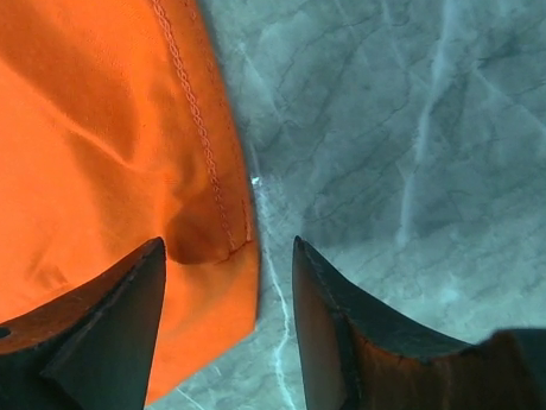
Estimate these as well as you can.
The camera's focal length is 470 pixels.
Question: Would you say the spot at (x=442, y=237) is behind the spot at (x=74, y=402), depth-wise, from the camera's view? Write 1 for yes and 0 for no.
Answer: 1

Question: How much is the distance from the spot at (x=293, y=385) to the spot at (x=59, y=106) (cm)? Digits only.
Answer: 13.9

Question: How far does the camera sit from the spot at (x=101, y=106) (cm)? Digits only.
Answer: 13.0

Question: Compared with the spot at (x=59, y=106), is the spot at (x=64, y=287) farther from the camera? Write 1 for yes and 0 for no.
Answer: 1

